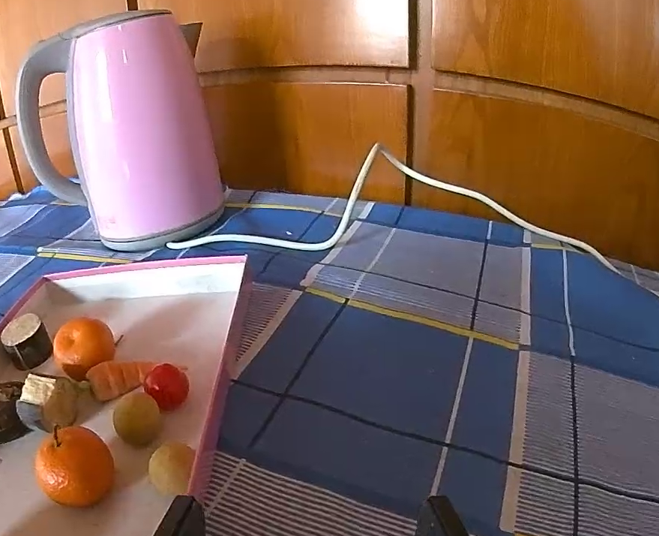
From the camera's point of view, is the spot at pixel x=188, y=462 more than 400 millimetres away? Yes or no?
Answer:
No.
From the camera's point of view, is the spot at pixel x=130, y=305 more than 500 millimetres away? Yes or no?
Answer:
No.
From the camera's point of view, is the spot at pixel x=238, y=350 more than 200 millimetres away? Yes or no?
Answer:
Yes.
From the camera's point of view, is the spot at pixel x=239, y=263 more than 600 millimetres away? Yes or no?
Answer:
No.
From the camera's point of view, is the spot at pixel x=347, y=284 more than 900 millimetres away? Yes or no?
Answer:
No.
